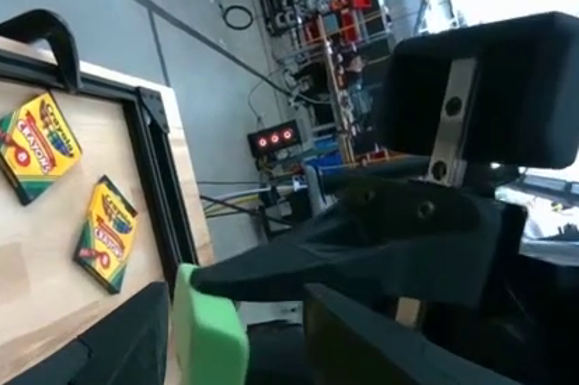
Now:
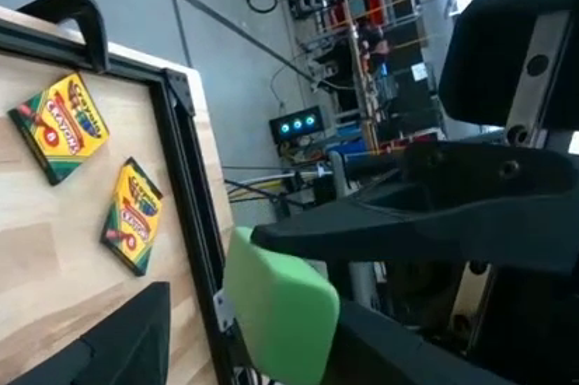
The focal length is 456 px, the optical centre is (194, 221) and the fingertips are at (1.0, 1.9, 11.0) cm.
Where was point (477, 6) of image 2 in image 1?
[402, 49]
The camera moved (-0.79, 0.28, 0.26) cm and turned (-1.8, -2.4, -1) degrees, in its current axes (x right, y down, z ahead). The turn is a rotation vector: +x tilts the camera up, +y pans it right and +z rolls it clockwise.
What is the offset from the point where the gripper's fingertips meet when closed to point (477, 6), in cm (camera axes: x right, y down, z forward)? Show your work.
Same point in image 1: (402, 49)
Lens distortion: too large to triangulate
Estimated depth ≈ 14.0 cm
Right of the camera = (x - centre x) · depth / focal length = (477 - 194) · 14.0 / 456 = 8.7 cm
Down from the camera = (y - centre y) · depth / focal length = (6 - 221) · 14.0 / 456 = -6.6 cm
From the fingertips = (right, down, depth) - fingertips = (8.7, -6.6, 14.0) - (1.0, 1.9, 11.0) = (7.7, -8.5, 3.0) cm
Would the fingertips close on that exact spot? no
